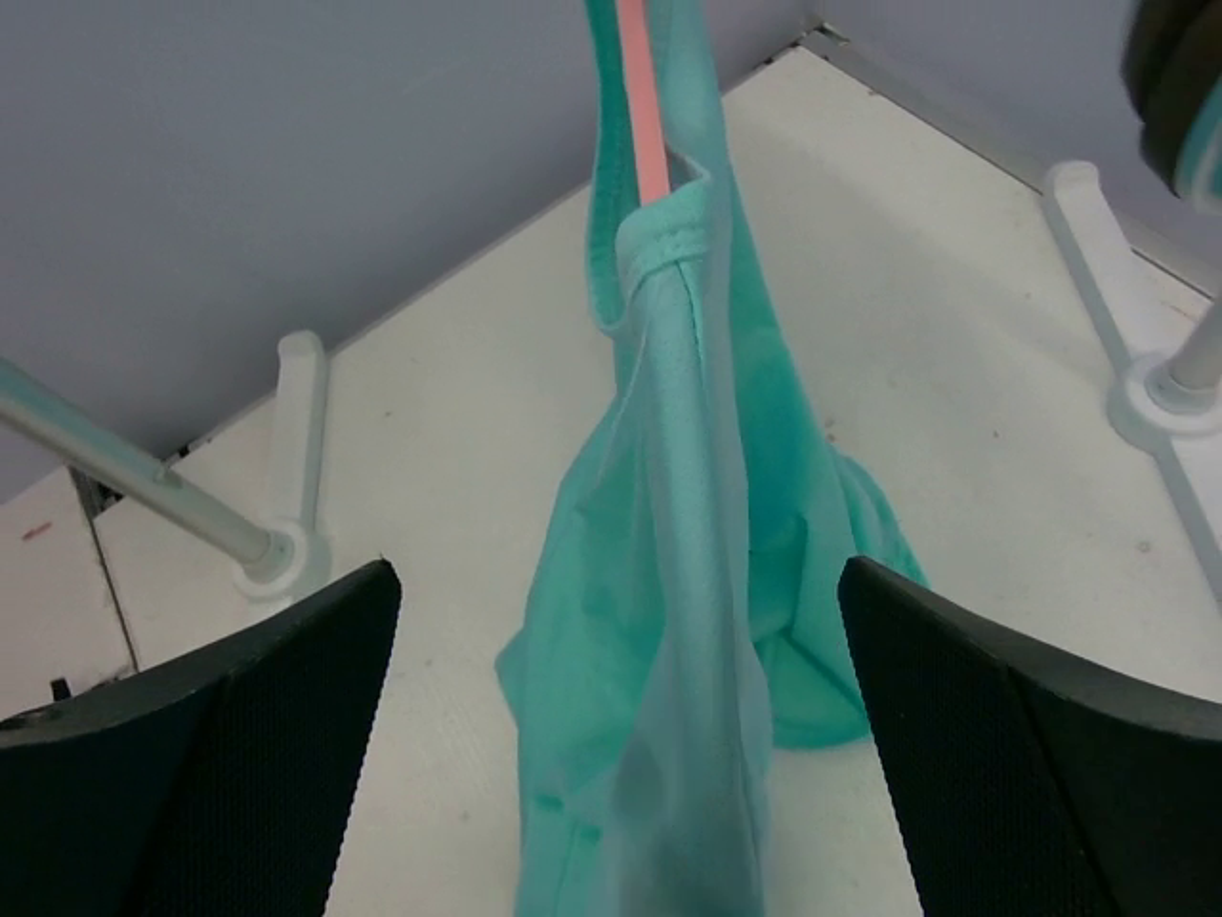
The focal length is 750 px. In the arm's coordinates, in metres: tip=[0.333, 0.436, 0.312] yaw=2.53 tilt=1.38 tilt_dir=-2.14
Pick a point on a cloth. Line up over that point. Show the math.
Cloth: pixel (617, 702)
Spot straight below the gripper: (730, 761)
Error right in the image: about -0.056 m
Error up in the image: about 0.027 m
Image right, in the arm's axes = (cos(yaw), sin(yaw)) = (cos(2.53), sin(2.53)) = (-0.819, 0.574)
Image up, in the arm's axes = (-sin(yaw), cos(yaw)) = (-0.574, -0.819)
Move = error right * image right + error up * image up = -0.056 * (-0.819, 0.574) + 0.027 * (-0.574, -0.819) = (0.030, -0.054) m
Target = tip + move = (0.333, 0.436) + (0.030, -0.054) = (0.363, 0.382) m
Distance to move = sqrt(0.030^2 + (-0.054)^2) = 0.062 m
Lined up already (within 0.02 m)? 0.062 >= 0.02, so no
